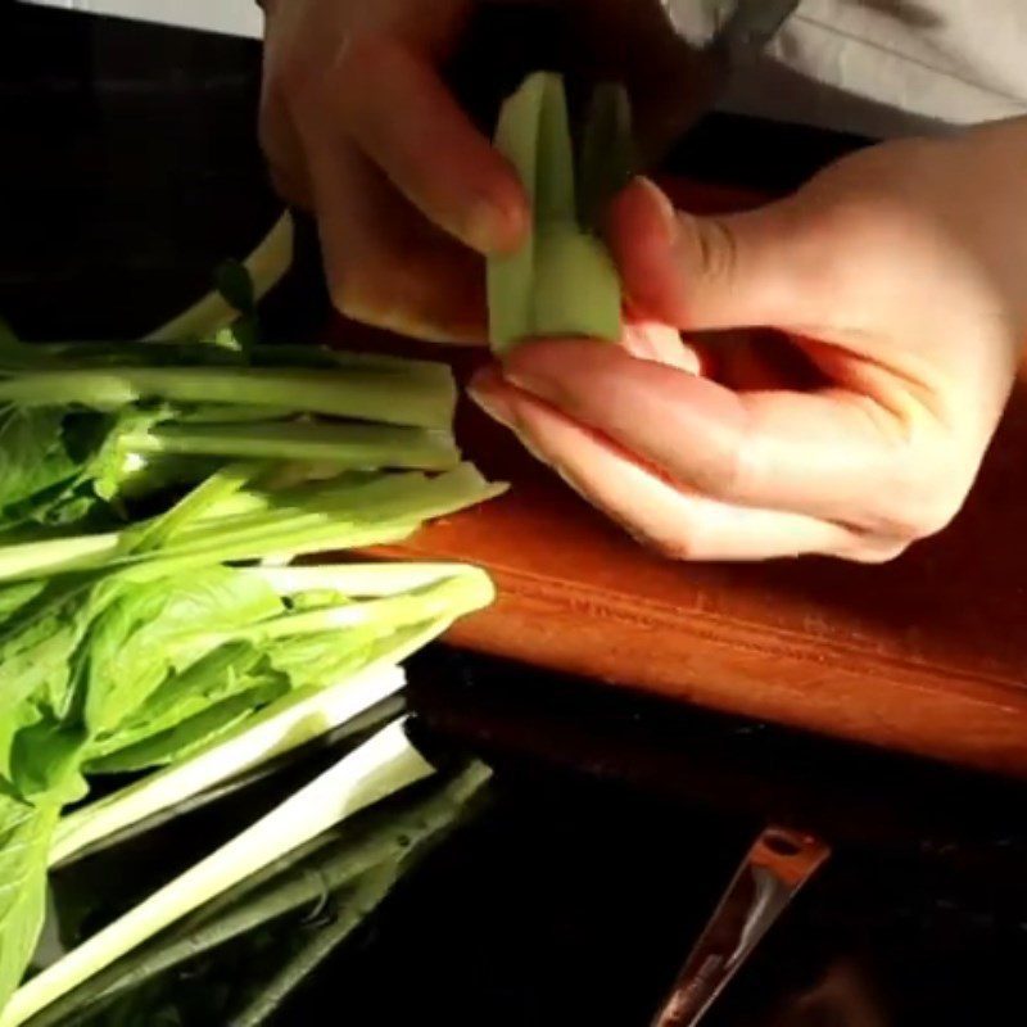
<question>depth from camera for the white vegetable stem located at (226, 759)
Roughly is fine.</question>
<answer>approximately 53 cm</answer>
